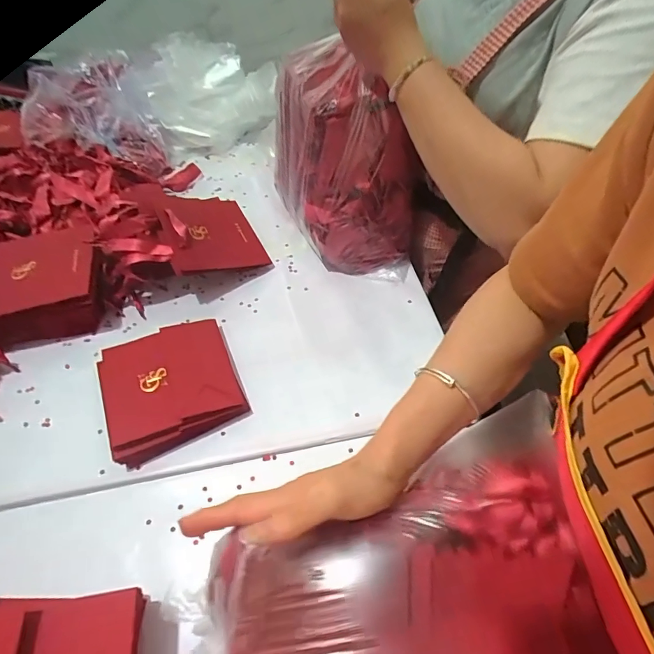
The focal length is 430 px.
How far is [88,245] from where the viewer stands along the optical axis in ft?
1.842

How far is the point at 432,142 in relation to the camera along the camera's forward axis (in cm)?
39.9

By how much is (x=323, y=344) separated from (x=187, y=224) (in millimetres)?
253

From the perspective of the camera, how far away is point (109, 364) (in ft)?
1.673

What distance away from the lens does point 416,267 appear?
0.652 meters

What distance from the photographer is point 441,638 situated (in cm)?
23.9

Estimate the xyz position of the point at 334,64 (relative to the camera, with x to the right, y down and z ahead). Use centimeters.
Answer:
(0.9, -30.9, 50.1)

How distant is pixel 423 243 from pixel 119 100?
648 millimetres

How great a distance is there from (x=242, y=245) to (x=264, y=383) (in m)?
0.221

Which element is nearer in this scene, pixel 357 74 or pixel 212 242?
pixel 357 74

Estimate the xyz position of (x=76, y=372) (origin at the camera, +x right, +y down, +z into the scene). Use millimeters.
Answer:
(-311, 56, 529)

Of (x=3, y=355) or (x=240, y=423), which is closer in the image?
(x=240, y=423)

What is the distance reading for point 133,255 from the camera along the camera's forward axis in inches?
21.59

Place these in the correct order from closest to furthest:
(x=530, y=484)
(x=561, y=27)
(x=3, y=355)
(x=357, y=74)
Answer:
(x=530, y=484) → (x=561, y=27) → (x=357, y=74) → (x=3, y=355)

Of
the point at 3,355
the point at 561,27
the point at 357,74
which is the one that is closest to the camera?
the point at 561,27

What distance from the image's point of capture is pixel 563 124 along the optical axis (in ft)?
1.253

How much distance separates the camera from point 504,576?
262mm

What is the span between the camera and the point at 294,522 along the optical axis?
0.813 feet

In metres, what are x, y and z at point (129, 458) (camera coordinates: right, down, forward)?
(-0.206, 0.138, 0.445)

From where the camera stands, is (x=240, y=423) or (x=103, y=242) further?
(x=103, y=242)

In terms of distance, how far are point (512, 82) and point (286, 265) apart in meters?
0.357

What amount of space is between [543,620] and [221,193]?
0.729 metres

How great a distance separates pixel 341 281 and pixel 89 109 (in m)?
0.585
